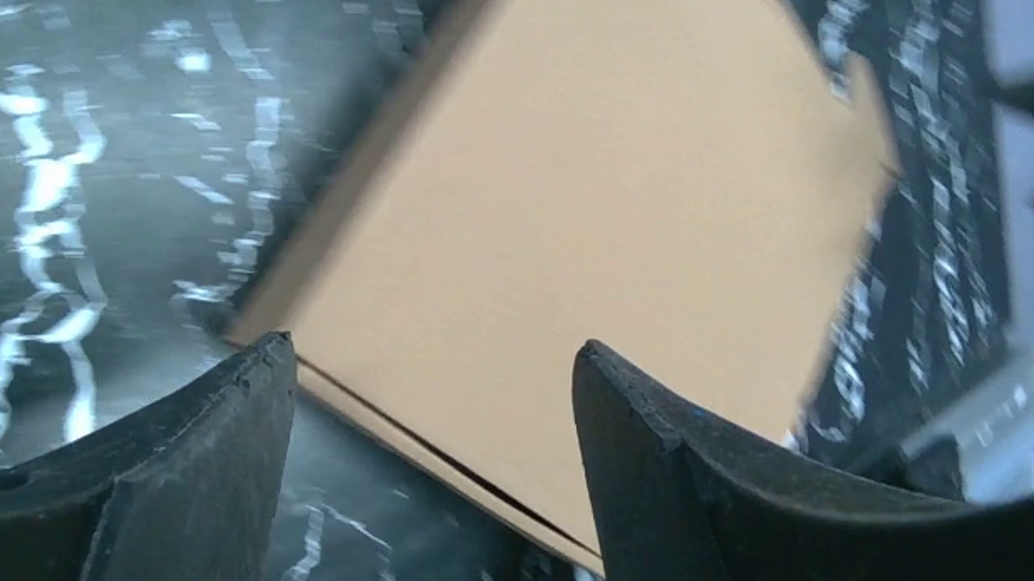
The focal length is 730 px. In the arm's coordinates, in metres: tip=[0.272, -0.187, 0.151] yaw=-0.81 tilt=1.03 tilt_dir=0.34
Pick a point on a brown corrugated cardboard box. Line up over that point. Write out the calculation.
Brown corrugated cardboard box: at (610, 183)
Where the gripper would land: (300, 333)
Offset right in the picture ~ 0.123 m
Offset up in the picture ~ 0.052 m
Picture right, in the arm's axes = (cos(yaw), sin(yaw)) = (cos(-0.81), sin(-0.81)) = (0.689, -0.724)
Picture up, in the arm's axes = (-sin(yaw), cos(yaw)) = (0.724, 0.689)
Move = offset right * picture right + offset up * picture up = 0.123 * (0.689, -0.724) + 0.052 * (0.724, 0.689) = (0.122, -0.053) m
Goal = tip + move = (0.272, -0.187) + (0.122, -0.053) = (0.394, -0.240) m
Distance to move = sqrt(0.122**2 + (-0.053)**2) = 0.133 m
Lined up to begin with (within 0.02 m)? 0.133 >= 0.02, so no
